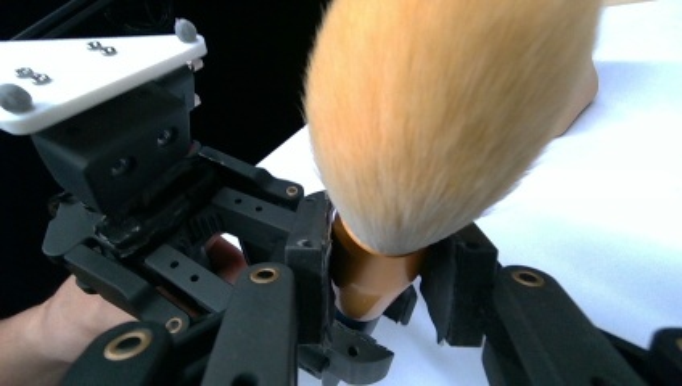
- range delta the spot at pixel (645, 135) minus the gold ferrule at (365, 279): 4.9 inches.
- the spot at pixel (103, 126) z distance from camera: 4.3 inches.
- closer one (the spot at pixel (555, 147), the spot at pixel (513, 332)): The spot at pixel (513, 332).
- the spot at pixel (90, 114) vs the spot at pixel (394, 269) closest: The spot at pixel (394, 269).
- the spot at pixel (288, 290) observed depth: 2.6 inches.
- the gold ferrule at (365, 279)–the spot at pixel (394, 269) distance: 0.3 inches.
